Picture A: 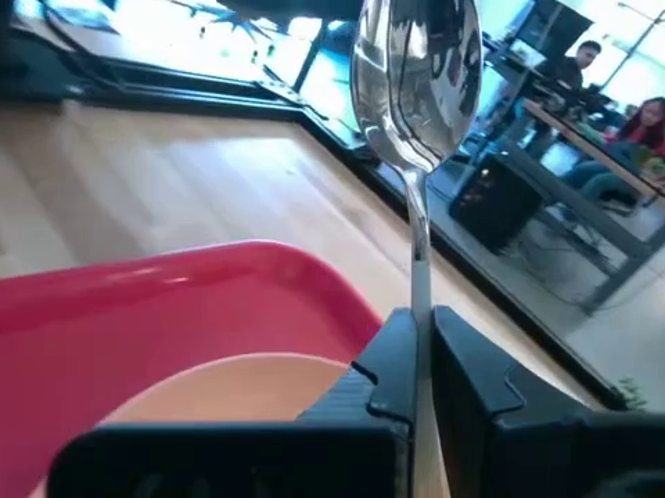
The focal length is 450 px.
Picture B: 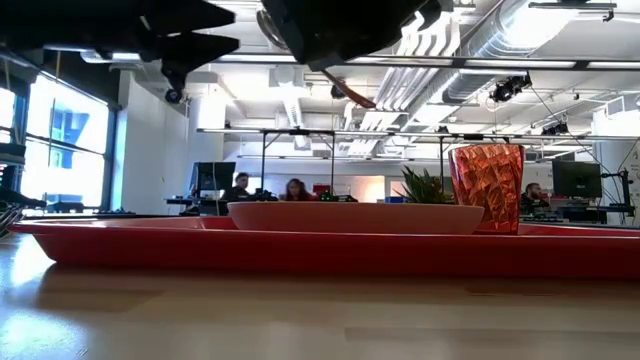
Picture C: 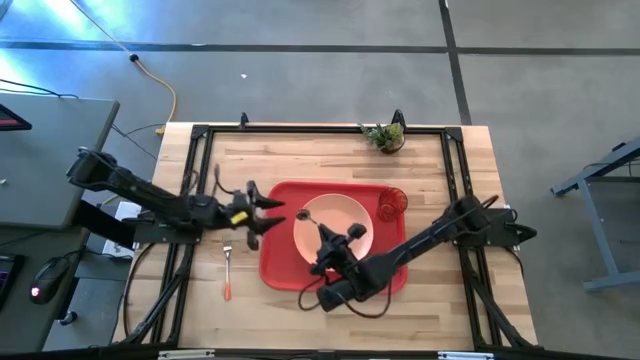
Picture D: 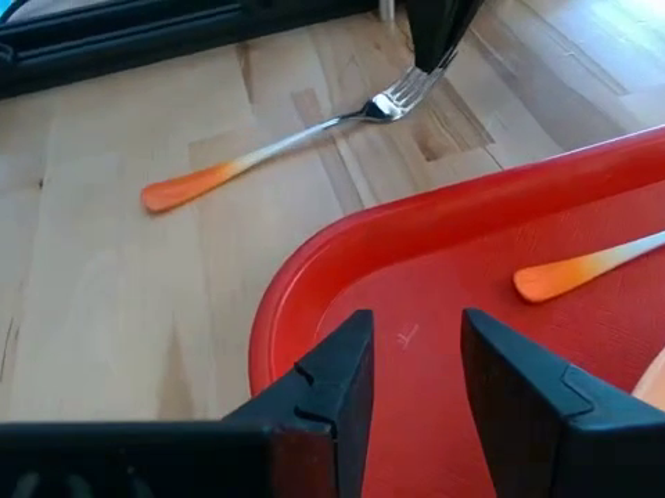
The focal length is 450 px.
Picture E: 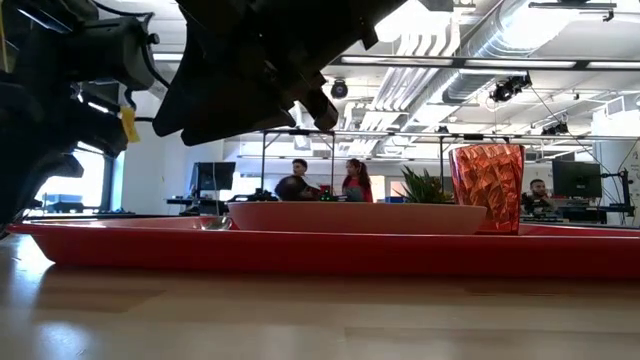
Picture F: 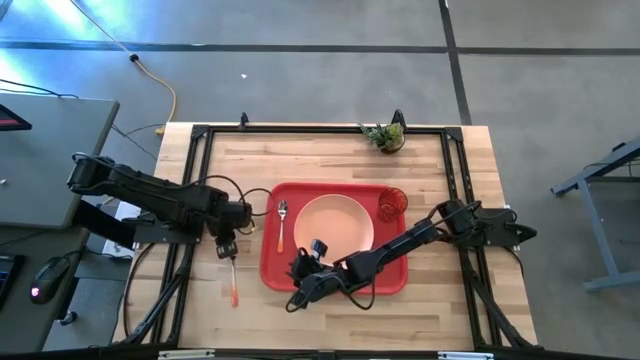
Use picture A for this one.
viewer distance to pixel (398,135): 11.8cm
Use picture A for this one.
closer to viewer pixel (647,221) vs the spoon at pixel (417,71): the spoon at pixel (417,71)
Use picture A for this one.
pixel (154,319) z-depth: 30.1cm
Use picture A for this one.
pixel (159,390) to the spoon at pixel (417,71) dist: 19.9cm
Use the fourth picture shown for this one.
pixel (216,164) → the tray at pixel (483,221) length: 16.6cm
